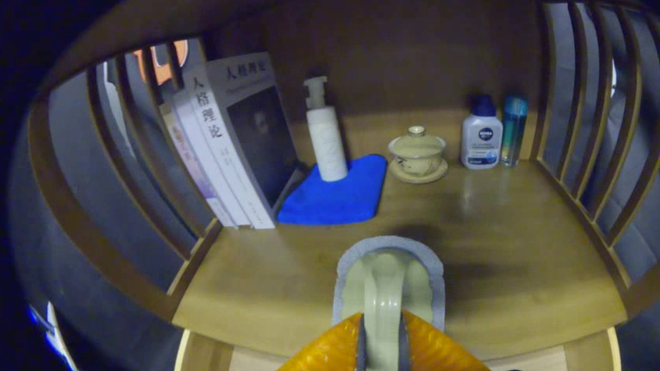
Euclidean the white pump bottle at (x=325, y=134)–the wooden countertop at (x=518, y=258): 31.4 centimetres
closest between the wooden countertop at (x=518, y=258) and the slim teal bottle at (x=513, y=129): the wooden countertop
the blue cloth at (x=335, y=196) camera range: 34.4 centimetres
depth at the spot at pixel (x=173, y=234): 28.5 centimetres
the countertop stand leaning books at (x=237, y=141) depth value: 28.4 centimetres
